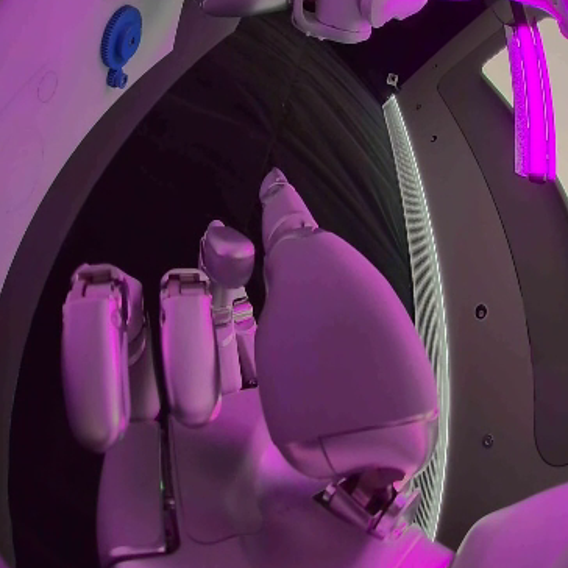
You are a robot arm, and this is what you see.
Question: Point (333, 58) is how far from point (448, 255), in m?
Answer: About 2.051 m.

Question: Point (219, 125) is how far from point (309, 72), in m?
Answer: About 1.116 m.

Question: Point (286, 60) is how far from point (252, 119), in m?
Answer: About 0.775 m.

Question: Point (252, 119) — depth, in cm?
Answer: About 83.5 cm.

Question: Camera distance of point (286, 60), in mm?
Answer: About 1167 mm.

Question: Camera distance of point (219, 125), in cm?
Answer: About 72.3 cm.

